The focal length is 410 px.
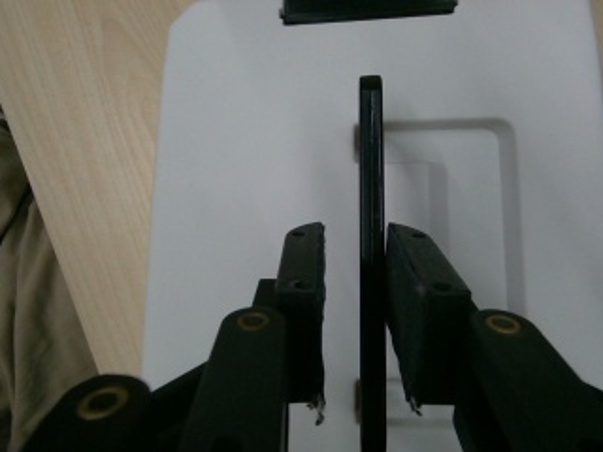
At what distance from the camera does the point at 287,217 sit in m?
0.154

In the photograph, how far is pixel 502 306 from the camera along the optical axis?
0.143m

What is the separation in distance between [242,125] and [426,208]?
0.255 feet

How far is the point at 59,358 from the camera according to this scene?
0.293 m

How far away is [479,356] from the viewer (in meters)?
0.065

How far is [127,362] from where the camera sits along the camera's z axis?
18.5cm

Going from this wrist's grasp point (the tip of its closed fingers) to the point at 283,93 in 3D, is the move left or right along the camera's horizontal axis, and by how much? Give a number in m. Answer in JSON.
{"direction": "left", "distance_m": 0.019}

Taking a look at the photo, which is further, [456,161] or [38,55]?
[38,55]

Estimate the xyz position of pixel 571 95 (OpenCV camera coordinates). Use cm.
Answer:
(9.8, -4.8, 14.5)

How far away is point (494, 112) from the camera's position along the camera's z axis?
0.149 metres

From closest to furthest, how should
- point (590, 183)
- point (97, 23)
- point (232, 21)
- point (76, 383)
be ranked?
1. point (590, 183)
2. point (232, 21)
3. point (97, 23)
4. point (76, 383)

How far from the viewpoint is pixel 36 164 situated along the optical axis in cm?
20.7

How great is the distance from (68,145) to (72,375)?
0.181 metres

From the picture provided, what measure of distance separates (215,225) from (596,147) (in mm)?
141

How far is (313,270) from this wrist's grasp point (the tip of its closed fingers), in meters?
0.031

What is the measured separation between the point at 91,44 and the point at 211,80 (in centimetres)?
9.2

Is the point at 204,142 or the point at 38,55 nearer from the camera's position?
the point at 204,142

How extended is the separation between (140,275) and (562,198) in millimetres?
176

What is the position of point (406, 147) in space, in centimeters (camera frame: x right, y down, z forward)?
(4.0, -3.0, 15.4)

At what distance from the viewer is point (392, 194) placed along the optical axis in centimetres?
15.0

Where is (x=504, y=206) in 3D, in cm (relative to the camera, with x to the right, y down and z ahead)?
(7.4, -0.7, 14.6)

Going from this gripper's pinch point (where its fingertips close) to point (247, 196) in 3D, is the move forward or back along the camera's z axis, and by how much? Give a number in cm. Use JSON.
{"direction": "forward", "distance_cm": 4.6}

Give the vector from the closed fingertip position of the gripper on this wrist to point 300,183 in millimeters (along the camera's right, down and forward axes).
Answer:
(-13, -22, 43)

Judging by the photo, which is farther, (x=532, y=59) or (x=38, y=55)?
(x=38, y=55)

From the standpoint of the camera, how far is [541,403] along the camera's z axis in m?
0.052

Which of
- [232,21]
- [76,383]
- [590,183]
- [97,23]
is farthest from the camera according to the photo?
[76,383]

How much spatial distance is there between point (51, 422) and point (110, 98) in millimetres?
187
